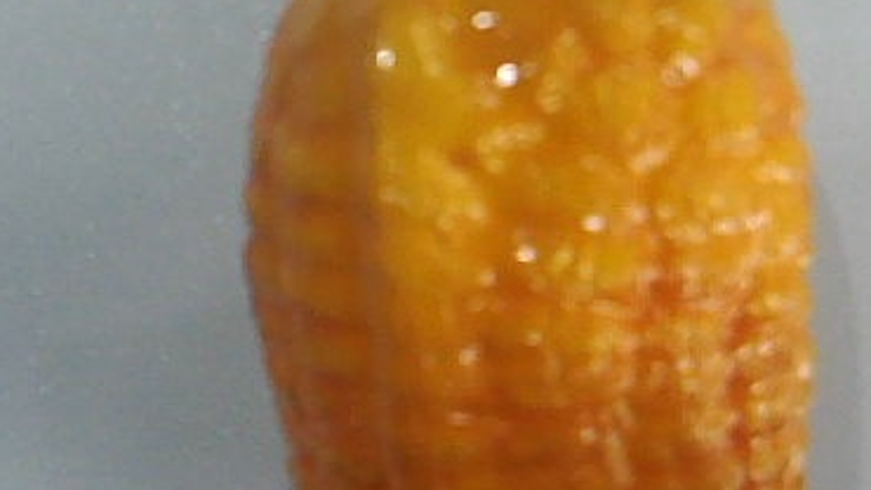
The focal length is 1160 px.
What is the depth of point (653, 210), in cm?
7.9
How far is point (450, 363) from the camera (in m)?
0.079
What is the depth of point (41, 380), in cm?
14.0
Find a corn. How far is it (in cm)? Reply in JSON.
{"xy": [533, 206], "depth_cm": 7.8}
